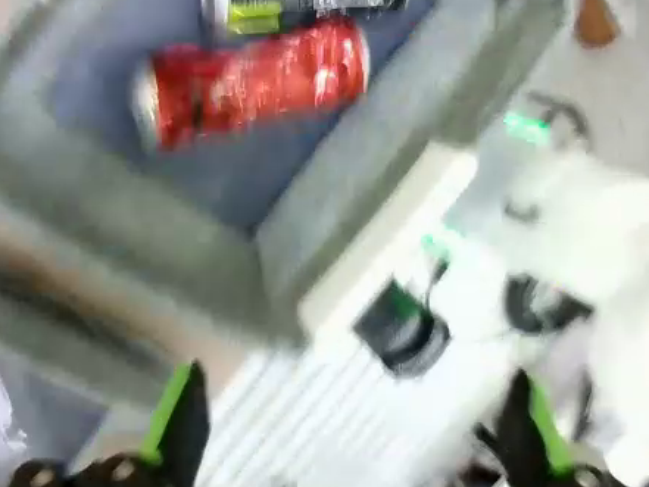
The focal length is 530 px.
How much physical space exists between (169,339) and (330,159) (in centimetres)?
16.1

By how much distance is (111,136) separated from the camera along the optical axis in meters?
0.302

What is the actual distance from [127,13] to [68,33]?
0.123 ft

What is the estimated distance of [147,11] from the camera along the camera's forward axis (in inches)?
11.41

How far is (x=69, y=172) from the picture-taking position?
0.882ft

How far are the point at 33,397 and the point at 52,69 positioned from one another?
0.206m

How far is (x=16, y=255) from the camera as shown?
11.36 inches

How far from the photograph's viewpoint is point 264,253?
1.113ft

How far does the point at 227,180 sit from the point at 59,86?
124mm

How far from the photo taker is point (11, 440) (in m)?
0.301

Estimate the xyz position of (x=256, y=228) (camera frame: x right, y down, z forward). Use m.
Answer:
(-0.046, -0.010, 0.361)

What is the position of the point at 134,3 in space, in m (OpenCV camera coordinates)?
(-0.113, -0.145, 0.284)

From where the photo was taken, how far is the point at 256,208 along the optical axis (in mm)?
358

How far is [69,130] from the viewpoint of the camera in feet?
0.940

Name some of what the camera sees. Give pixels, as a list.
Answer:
- red can [253,84]
- basket [345,194]
